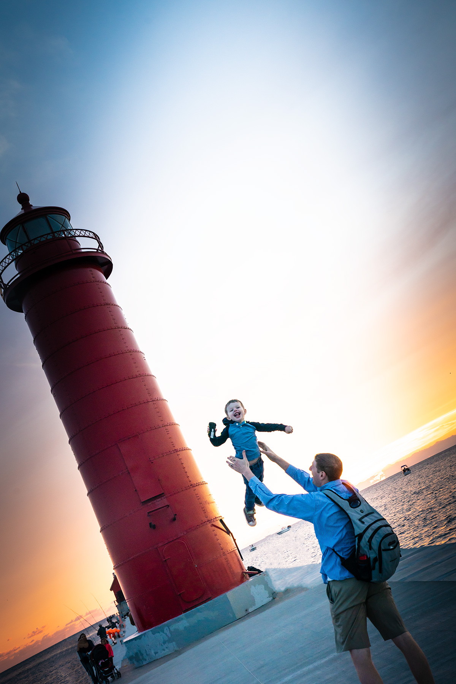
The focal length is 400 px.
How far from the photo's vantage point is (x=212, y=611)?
930 cm

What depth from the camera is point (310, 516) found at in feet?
9.38

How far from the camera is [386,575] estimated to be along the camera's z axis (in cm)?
267

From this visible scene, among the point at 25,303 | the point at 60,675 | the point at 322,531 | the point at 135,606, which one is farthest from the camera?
the point at 60,675

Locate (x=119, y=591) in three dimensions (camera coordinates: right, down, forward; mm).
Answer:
(-8239, 18851, 30391)

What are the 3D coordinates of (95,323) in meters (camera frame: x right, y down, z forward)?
(-3.86, -0.53, 11.72)

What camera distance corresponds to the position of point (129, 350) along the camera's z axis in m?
11.9

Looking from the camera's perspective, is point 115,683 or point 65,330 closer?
point 115,683

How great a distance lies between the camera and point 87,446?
11.0m

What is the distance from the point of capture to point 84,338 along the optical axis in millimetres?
11477

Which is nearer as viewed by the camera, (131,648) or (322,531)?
(322,531)

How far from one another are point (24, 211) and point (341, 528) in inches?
563

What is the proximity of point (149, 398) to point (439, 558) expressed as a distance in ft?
25.6

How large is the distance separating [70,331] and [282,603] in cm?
867

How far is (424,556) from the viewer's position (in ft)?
21.5

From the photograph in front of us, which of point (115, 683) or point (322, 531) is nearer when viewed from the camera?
point (322, 531)

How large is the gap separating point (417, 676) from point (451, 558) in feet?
11.9

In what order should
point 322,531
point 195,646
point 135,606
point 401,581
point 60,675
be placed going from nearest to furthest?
point 322,531 < point 401,581 < point 195,646 < point 135,606 < point 60,675

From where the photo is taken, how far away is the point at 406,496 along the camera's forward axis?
38.1 metres

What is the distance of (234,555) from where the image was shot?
1081 cm

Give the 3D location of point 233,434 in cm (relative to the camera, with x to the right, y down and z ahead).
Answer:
(6, 111, 484)

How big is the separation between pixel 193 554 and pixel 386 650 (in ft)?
23.5

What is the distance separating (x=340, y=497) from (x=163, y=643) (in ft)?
29.4
